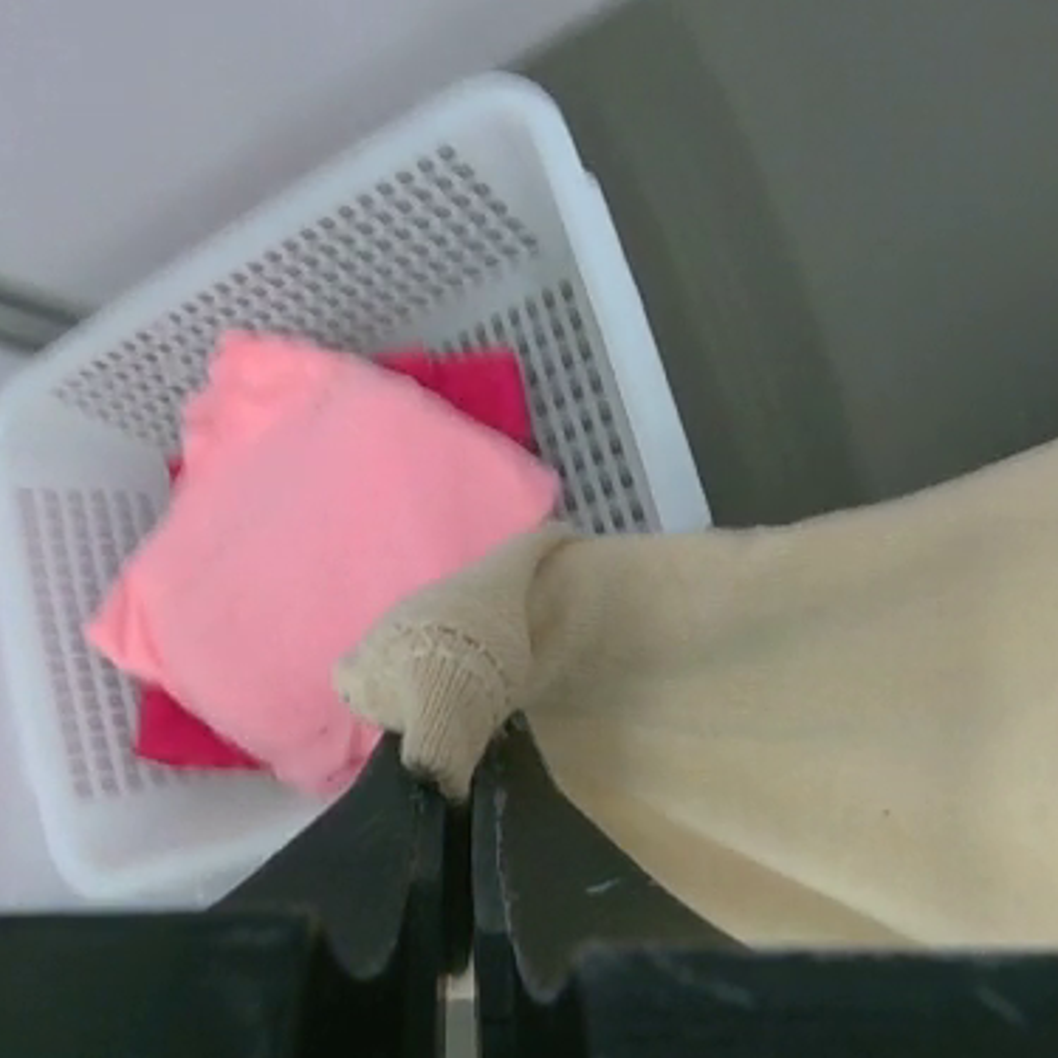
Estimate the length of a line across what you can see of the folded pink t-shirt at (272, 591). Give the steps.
Physical span ≈ 19.8 cm
Edge pixels: (192, 709), (415, 383)
Span in the image = √((415 - 192)² + (709 - 383)²) = 395 px
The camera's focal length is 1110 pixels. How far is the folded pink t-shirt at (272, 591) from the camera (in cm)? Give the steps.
Distance = focal length × physical span / span in the image = 1110 × 19.8 / 395 = 55.6 cm
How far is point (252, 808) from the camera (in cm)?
52.8
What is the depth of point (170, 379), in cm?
57.8
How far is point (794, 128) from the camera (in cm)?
47.5
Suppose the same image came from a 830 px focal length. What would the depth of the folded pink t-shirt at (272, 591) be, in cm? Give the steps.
Distance = focal length × physical span / span in the image = 830 × 19.8 / 395 = 41.6 cm
